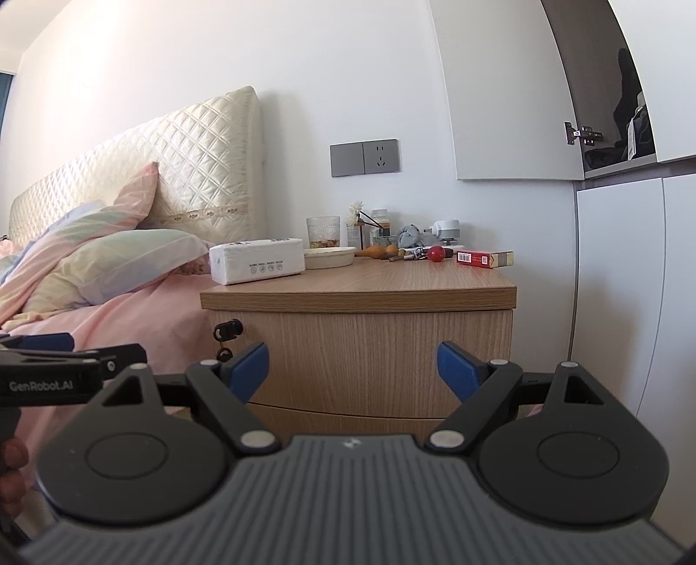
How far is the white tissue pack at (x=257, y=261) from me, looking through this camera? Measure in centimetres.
approx. 46.7 cm
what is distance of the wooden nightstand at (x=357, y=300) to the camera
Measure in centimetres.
approx. 35.7 cm
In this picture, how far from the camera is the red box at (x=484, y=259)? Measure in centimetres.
approx. 45.3 cm
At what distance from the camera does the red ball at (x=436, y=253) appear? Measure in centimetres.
approx. 56.0 cm
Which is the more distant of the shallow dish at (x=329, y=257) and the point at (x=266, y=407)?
the shallow dish at (x=329, y=257)
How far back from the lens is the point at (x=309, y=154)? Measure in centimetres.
approx. 81.2 cm
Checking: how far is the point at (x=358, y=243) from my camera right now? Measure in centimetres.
approx. 77.1 cm
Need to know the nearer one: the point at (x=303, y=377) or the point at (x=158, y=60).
the point at (x=303, y=377)
